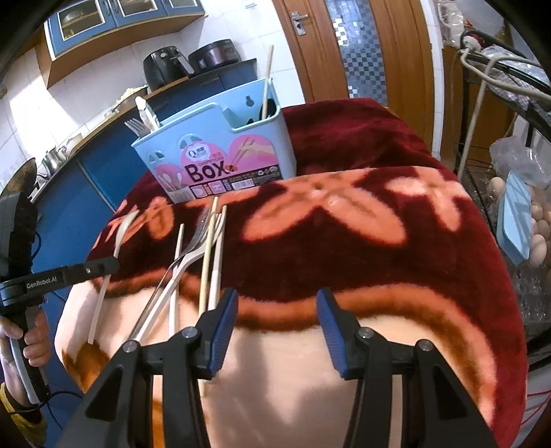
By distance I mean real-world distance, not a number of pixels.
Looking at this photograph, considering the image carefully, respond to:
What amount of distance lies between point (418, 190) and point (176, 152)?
0.850ft

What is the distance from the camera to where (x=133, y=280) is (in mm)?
197

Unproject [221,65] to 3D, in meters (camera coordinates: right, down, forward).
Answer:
(-0.336, -1.072, 0.943)

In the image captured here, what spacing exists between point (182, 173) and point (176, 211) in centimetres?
5.2

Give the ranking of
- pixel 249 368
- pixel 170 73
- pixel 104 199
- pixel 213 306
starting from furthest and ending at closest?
pixel 170 73
pixel 104 199
pixel 213 306
pixel 249 368

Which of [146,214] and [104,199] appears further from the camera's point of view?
[104,199]

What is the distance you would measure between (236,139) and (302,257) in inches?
5.38

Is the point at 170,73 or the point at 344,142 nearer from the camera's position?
the point at 344,142

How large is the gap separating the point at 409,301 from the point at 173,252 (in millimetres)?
216

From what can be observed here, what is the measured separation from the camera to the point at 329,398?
0.09m

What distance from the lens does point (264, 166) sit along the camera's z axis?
0.22m

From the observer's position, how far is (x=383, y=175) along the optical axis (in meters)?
0.19

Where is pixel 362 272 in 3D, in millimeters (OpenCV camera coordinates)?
(58, 22, 132)

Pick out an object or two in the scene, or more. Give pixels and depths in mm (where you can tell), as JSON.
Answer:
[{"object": "spoon", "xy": [121, 232]}, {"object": "wire rack", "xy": [520, 108]}, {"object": "wooden door", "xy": [344, 52]}, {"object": "blue lid", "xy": [516, 217]}, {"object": "box", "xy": [220, 155], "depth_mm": 212}]

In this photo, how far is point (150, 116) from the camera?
22.5 centimetres

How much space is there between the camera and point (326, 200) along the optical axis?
18.6 centimetres

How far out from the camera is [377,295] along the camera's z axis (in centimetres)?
11.9

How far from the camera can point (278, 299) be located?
0.14 metres
